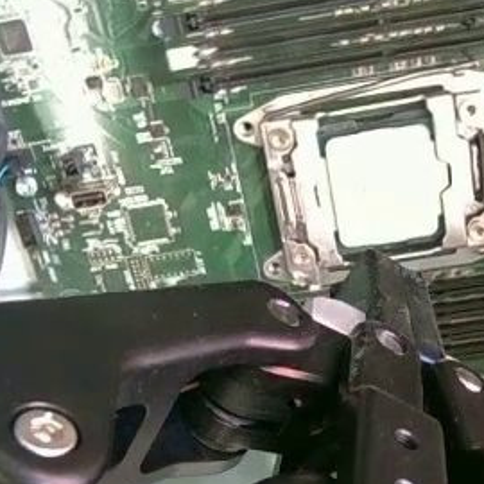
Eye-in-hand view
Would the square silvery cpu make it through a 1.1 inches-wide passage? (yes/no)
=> no
